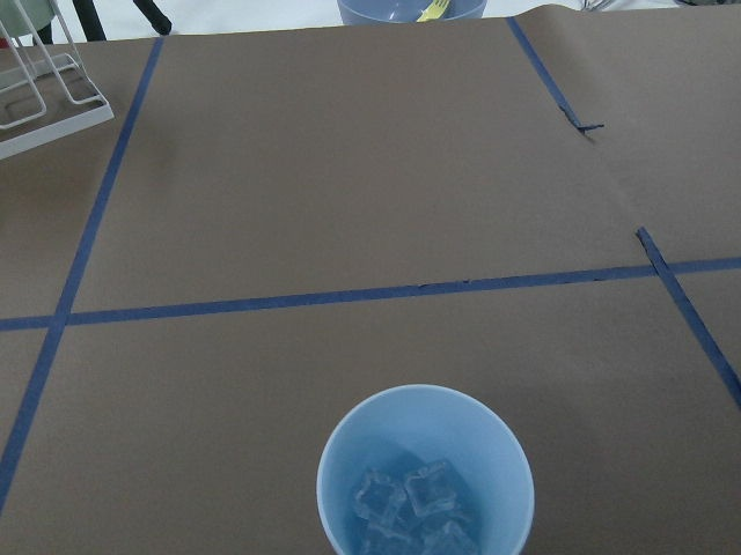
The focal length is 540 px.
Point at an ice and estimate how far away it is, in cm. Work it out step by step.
Position in the image: (379, 497)
Edges: (370, 520), (389, 477)
Size in the image = √((389 − 370)² + (520 − 477)²) = 47 px
Physical size ≈ 2.0 cm
Depth = focal length × physical size ÷ size in the image = 540 × 2.0 ÷ 47 = 23.0 cm
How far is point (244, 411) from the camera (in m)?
0.303
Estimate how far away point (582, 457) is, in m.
0.282
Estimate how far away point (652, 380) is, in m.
0.311
